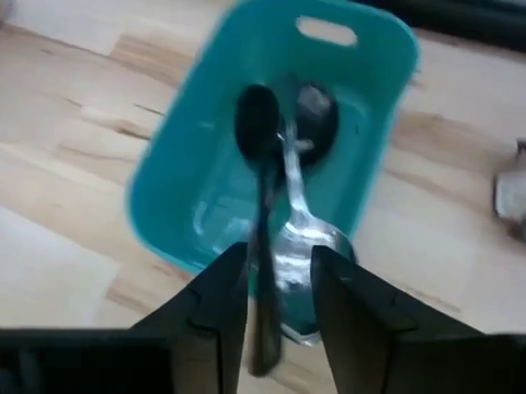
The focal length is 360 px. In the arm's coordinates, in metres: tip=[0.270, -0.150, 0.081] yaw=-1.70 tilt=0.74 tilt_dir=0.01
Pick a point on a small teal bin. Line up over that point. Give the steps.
Small teal bin: pixel (193, 195)
Where the gripper would land: (284, 271)
Gap right in the image ≈ -0.051 m
Gap up in the image ≈ 0.054 m
Image right, in the arm's axes = (cos(yaw), sin(yaw)) = (cos(-1.70), sin(-1.70)) = (-0.129, -0.992)
Image up, in the arm's axes = (-sin(yaw), cos(yaw)) = (0.992, -0.129)
Move = gap right * image right + gap up * image up = -0.051 * (-0.129, -0.992) + 0.054 * (0.992, -0.129) = (0.060, 0.044) m
New position = tip + move = (0.270, -0.150) + (0.060, 0.044) = (0.330, -0.106) m
Distance to move = sqrt(0.060^2 + 0.044^2) = 0.074 m
Lined up before moving (within 0.02 m)? 0.074 >= 0.02, so no
